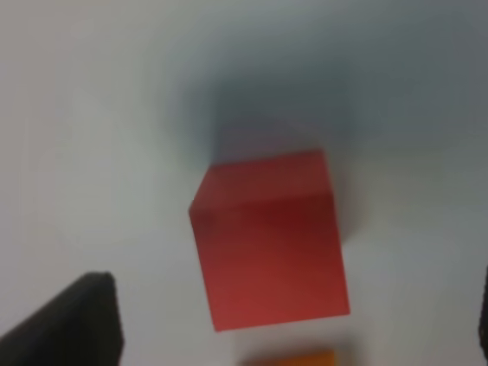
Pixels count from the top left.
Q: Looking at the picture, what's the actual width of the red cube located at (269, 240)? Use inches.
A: That'd be about 1.6 in.
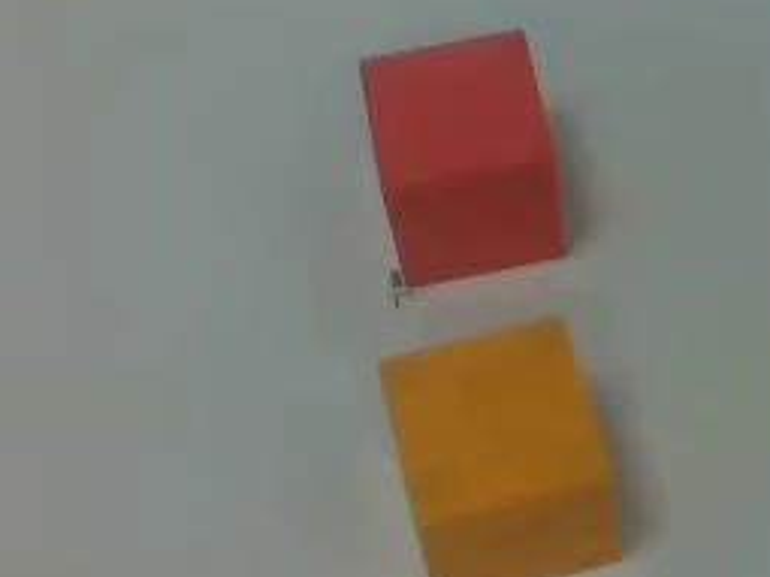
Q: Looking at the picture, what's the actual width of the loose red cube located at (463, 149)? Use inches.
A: That'd be about 1.6 in.
